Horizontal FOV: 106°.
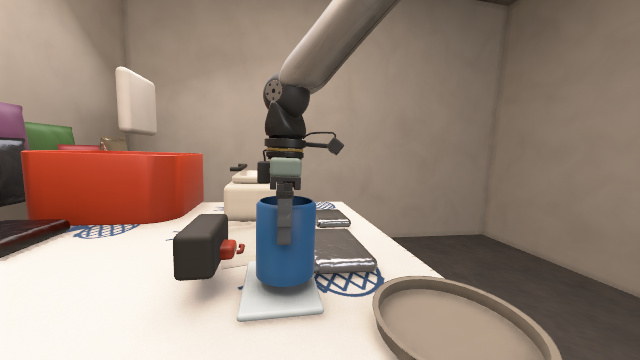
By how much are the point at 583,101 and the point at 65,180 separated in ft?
11.410

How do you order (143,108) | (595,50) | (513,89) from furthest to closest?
(513,89), (595,50), (143,108)

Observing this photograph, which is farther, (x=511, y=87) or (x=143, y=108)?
(x=511, y=87)

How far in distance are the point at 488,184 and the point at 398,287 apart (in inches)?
131.55

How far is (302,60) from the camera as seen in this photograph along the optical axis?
351 millimetres

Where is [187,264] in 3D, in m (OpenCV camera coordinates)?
(-0.203, 0.129, 0.373)

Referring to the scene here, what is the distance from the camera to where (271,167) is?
36.3 cm

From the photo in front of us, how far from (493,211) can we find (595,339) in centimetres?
183.0

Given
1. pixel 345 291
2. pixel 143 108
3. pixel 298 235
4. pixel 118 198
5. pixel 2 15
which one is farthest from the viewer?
pixel 143 108

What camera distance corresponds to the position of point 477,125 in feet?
9.804

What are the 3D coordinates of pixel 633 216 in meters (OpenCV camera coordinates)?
(2.386, 0.278, 1.857)

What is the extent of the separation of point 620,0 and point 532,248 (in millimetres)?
2246

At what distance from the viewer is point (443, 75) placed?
2.825 metres

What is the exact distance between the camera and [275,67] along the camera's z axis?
2.468m

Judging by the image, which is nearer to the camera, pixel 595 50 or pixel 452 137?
pixel 595 50

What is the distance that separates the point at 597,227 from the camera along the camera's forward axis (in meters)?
2.061

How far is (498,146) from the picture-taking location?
297.4 cm

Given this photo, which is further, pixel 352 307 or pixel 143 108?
pixel 143 108

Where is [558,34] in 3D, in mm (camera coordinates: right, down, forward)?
(2308, -1408, 2362)

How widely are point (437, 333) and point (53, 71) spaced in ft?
7.605

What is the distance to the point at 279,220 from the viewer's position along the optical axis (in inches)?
14.31

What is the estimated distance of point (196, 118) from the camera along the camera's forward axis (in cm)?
238.7

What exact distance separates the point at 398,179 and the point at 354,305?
2631 millimetres
